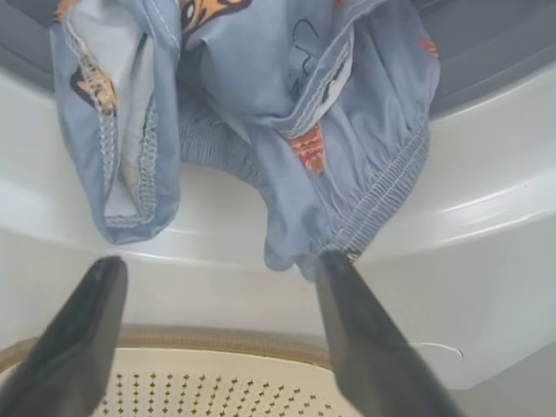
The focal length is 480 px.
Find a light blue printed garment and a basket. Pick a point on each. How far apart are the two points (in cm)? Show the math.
Light blue printed garment: pixel (245, 59), depth: about 14.3 cm
Basket: pixel (236, 386), depth: about 36.2 cm
Gap across the image: about 19.2 cm
Depth gap = 36.2 - 14.3 = 21.9 cm
Straight-line distance = sqrt(gap across the image^2 + depth gap^2) = sqrt(19.2^2 + 21.9^2) = 29.1 cm
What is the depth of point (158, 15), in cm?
14.1
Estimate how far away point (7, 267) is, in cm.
26.9
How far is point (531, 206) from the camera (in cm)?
23.6
